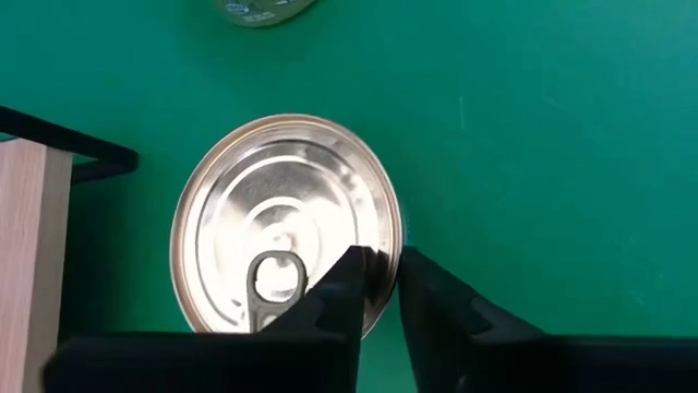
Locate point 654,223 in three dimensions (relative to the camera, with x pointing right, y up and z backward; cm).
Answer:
(9.9, -0.8, -11.5)

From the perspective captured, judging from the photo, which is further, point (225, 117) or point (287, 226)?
point (225, 117)

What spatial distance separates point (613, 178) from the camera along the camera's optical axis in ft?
0.39

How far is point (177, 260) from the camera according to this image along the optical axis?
11.9 centimetres

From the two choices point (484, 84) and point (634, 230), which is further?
point (484, 84)

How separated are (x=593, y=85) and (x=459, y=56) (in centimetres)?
4.9

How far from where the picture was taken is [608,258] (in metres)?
0.12

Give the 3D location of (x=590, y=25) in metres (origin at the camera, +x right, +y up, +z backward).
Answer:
(0.088, 0.064, -0.129)

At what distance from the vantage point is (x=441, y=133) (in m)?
0.14

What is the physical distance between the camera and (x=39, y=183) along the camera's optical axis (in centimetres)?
15.3

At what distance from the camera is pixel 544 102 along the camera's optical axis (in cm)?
13.0

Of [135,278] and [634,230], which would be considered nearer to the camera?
[634,230]

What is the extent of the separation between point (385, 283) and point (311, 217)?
32mm

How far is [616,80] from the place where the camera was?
0.12 metres

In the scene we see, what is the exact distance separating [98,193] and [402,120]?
16.9 centimetres

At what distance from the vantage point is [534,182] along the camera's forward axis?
127 millimetres

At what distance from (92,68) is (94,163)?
0.214 feet

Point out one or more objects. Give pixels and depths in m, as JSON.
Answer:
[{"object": "gold-lidded tin", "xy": [286, 223], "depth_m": 0.116}]
